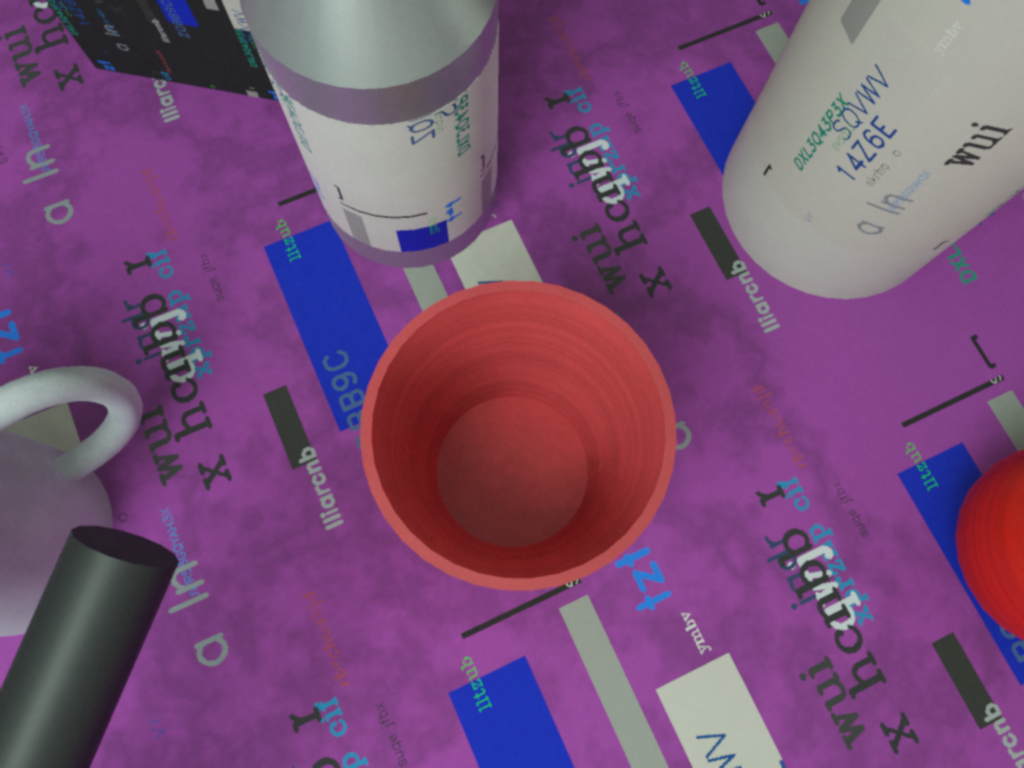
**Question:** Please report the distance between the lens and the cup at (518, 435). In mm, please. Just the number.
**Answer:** 289

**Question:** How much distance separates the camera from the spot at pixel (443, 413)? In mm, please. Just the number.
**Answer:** 276

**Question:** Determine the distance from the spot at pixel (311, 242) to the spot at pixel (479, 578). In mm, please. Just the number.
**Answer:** 163

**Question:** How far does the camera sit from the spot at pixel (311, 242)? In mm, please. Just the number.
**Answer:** 312

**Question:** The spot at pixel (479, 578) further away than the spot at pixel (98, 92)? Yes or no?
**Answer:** no

